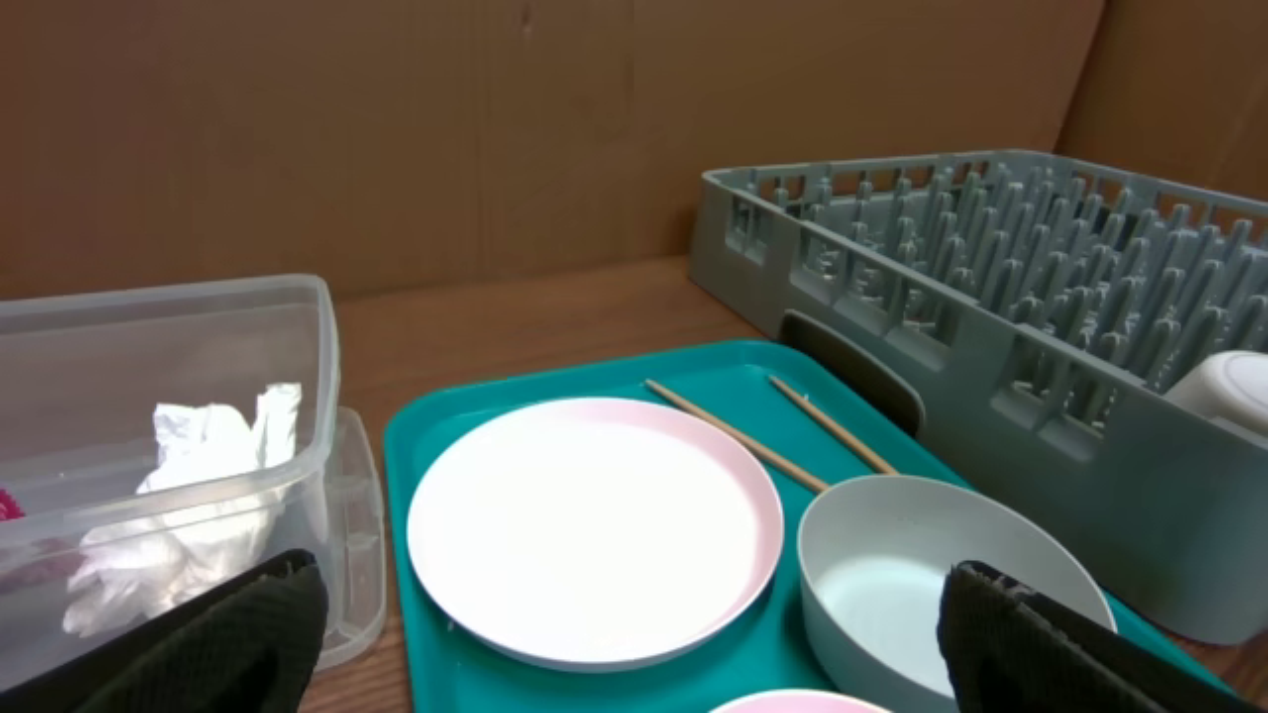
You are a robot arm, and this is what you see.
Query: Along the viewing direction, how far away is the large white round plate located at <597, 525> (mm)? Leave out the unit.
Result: 337
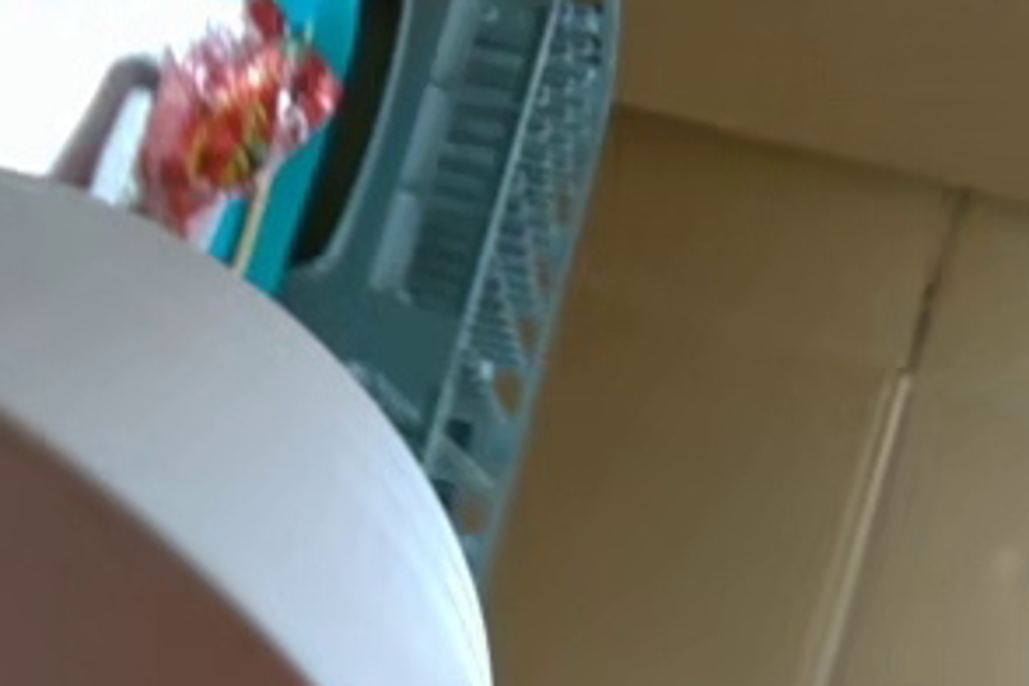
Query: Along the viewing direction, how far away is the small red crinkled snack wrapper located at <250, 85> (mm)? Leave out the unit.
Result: 373
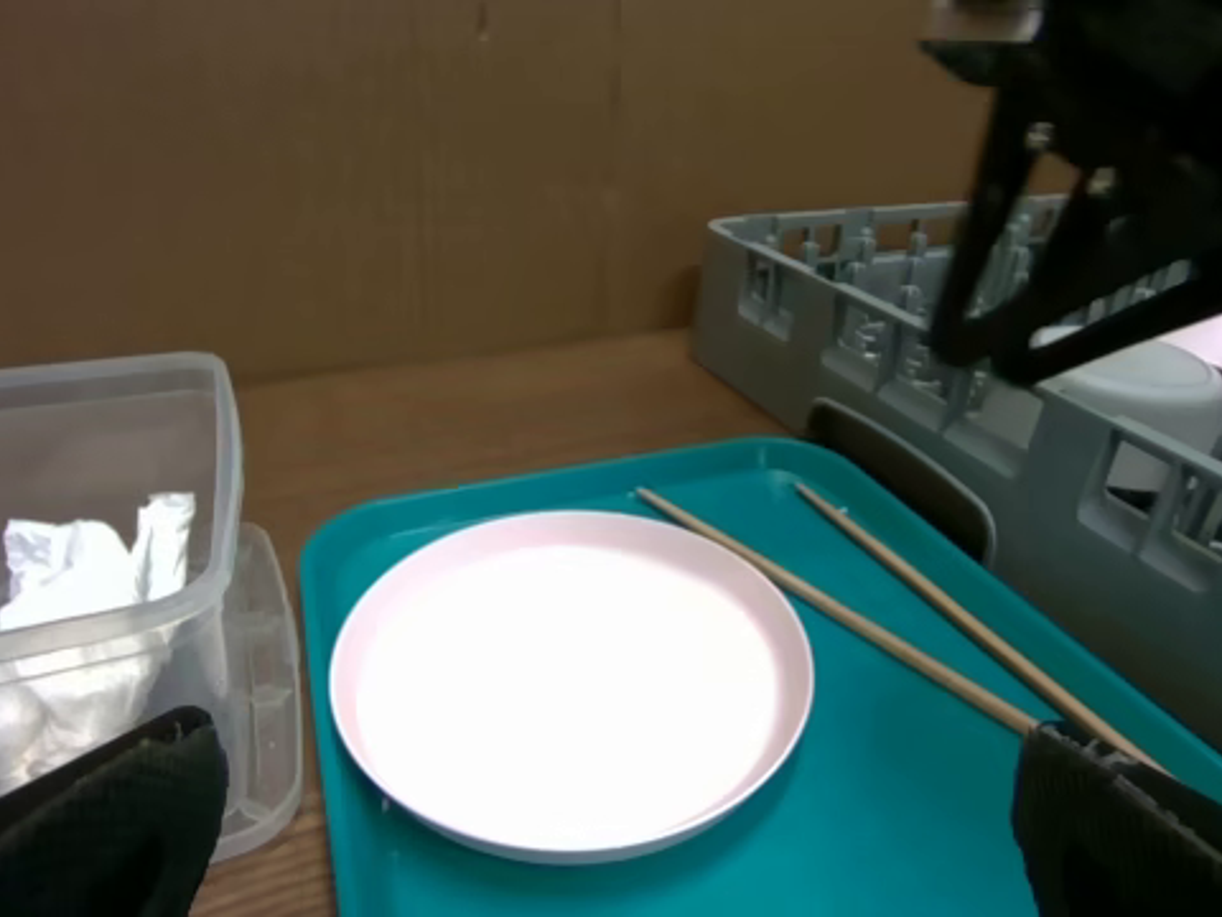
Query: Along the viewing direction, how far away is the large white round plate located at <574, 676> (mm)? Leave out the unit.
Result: 336
